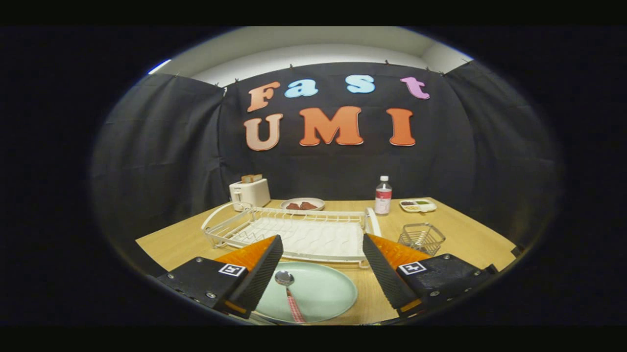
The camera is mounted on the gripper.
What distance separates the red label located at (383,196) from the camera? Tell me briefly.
I'd estimate 565 millimeters.
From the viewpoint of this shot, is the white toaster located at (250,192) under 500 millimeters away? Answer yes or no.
no
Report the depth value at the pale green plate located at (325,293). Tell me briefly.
Depth: 213 millimeters.
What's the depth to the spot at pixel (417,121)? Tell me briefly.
Estimated at 731 millimeters.
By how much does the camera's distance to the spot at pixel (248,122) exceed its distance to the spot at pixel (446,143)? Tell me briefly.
The gap is 252 millimeters.
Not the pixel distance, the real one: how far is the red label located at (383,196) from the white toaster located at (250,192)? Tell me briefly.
Just about 557 millimeters.
